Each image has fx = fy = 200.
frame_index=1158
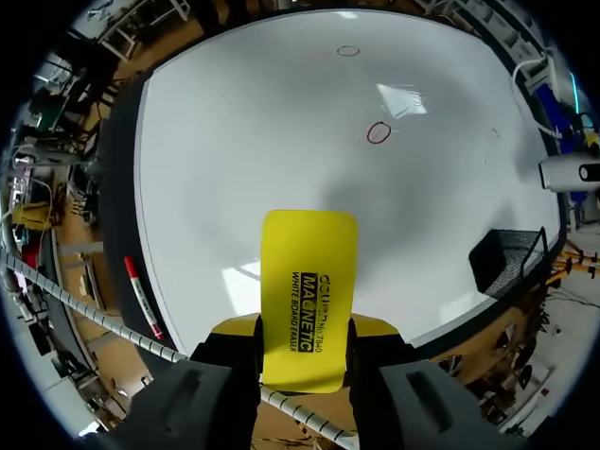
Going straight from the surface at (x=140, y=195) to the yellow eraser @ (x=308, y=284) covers 293 mm.
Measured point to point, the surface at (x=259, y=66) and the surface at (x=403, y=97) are 204 mm apart.
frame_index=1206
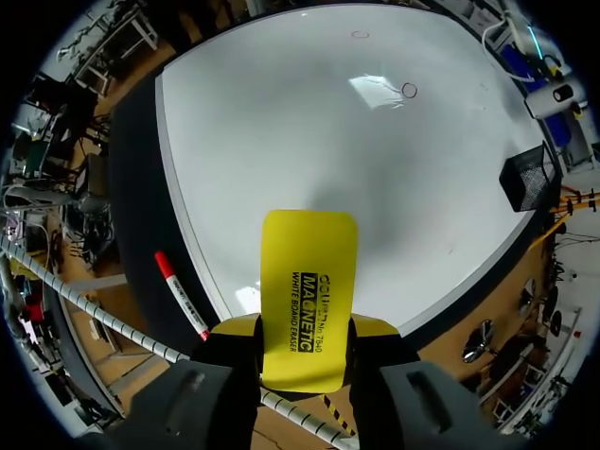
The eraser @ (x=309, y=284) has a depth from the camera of 91 mm.
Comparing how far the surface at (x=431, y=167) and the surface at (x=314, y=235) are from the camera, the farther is the surface at (x=431, y=167).
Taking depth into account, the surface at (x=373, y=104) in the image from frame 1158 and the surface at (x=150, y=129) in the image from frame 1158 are 336 mm apart.
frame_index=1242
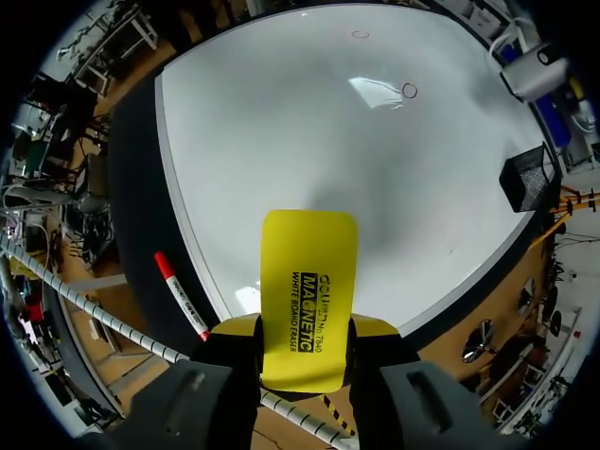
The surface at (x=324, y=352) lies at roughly 85 mm from the camera.
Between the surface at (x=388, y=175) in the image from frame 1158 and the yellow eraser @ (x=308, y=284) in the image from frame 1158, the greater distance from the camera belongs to the surface at (x=388, y=175) in the image from frame 1158.
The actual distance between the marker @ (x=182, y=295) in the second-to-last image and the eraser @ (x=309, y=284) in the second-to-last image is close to 197 mm.
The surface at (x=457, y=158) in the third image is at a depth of 194 mm.
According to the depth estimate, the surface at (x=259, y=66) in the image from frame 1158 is 216 mm from the camera.
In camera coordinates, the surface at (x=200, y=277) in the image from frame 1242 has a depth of 207 mm.
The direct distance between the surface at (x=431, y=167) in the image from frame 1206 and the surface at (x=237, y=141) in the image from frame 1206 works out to 234 mm.
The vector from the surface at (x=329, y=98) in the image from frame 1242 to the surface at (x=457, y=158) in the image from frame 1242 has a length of 186 mm.
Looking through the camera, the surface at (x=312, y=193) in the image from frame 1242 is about 204 mm away.
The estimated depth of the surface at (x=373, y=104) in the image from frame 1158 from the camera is 203 mm.
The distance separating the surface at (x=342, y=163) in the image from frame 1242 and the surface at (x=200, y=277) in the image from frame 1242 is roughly 205 mm.
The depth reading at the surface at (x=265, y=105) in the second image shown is 215 mm.
